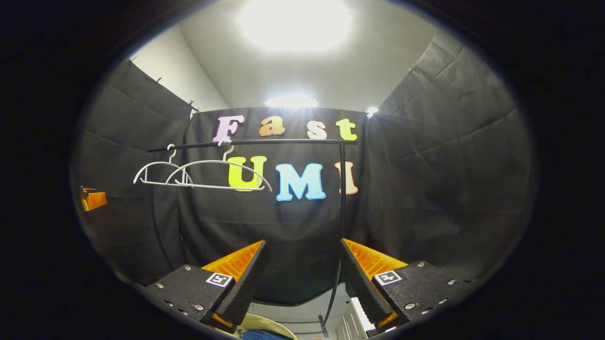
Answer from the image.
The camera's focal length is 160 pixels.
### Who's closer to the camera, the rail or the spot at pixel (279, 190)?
The rail sits closer.

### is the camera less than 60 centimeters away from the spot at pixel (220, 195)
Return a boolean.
false

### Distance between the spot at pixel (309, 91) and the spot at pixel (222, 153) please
They're about 232.9 centimeters apart.

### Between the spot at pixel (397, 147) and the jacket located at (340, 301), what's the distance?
I don't see any jacket in this image.

